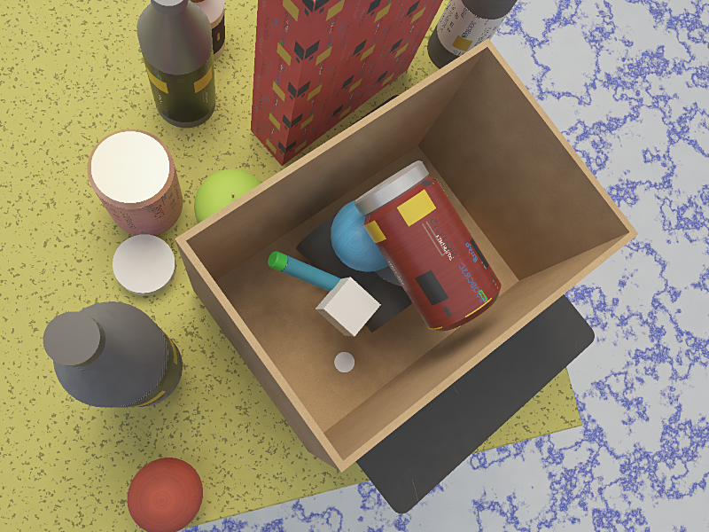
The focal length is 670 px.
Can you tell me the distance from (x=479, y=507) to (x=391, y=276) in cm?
118.2

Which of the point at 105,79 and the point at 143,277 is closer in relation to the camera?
the point at 143,277

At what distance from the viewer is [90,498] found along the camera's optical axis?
0.632m

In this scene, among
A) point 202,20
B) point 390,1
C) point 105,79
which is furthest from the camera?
point 105,79

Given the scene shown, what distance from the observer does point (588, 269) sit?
0.525m

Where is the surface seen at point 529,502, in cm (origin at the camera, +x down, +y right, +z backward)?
(58.1, 43.0, -165.2)

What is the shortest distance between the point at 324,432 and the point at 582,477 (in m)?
1.234

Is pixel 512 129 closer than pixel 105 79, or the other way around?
pixel 512 129

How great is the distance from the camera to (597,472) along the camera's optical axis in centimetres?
169.8

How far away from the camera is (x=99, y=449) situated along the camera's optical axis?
64.2 centimetres

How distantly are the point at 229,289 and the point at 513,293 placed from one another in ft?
0.949

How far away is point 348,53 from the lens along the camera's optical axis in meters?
0.572

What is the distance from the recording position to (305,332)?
695mm

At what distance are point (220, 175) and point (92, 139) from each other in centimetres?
15.6

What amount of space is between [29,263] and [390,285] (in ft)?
1.171

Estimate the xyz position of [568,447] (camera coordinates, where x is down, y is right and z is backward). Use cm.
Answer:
(45.8, 54.1, -169.7)

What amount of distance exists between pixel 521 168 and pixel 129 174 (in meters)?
0.350

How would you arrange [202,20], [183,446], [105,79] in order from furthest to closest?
[105,79]
[183,446]
[202,20]

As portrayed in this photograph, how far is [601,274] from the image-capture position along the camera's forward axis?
1.810 m

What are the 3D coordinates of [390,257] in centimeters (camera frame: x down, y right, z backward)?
(-0.7, 2.9, -53.6)

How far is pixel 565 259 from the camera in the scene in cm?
64.1

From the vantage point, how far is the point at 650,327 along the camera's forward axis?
180.4 centimetres

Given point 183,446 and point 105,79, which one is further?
point 105,79
